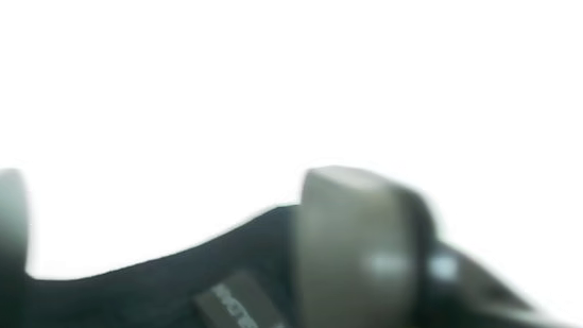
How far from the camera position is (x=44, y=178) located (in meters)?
0.23

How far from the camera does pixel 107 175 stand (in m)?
0.24

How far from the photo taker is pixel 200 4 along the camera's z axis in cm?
28.0

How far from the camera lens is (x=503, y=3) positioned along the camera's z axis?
29.4 centimetres

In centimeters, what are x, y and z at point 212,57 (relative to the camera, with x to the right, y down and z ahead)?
(-3.7, -4.8, 26.9)

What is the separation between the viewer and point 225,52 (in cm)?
27.0

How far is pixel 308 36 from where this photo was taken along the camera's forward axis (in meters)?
0.28

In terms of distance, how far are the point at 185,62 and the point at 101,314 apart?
0.12 metres

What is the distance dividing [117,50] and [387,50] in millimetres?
122

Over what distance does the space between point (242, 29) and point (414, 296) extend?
21.5cm

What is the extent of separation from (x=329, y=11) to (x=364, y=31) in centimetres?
1.9

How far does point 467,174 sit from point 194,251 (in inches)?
4.58

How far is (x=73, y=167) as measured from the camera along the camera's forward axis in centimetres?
24.0

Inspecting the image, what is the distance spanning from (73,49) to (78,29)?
0.037 ft

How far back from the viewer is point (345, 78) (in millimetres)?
270

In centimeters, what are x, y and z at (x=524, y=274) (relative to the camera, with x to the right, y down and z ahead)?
(8.8, 4.4, 24.1)

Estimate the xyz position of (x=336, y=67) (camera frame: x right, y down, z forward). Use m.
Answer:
(0.018, -0.042, 0.272)

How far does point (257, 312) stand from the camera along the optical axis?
0.22m
